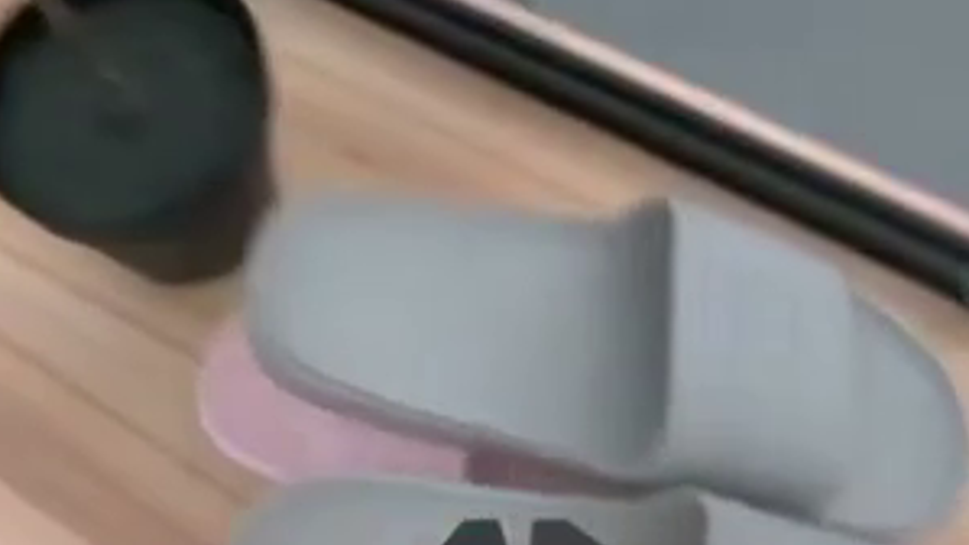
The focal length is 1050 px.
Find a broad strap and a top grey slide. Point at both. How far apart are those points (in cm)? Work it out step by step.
Broad strap: at (756, 397), depth ≈ 34.0 cm
Top grey slide: at (643, 348), depth ≈ 35.1 cm
Difference across the image ≈ 3.8 cm
Depth difference = 35.1 - 34.0 = 1.1 cm
Straight-line distance = √(difference across the image² + depth difference²) = √(3.8² + 1.1²) = 4.0 cm
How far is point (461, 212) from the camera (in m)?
0.375
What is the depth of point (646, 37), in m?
1.535
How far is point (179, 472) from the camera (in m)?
0.455
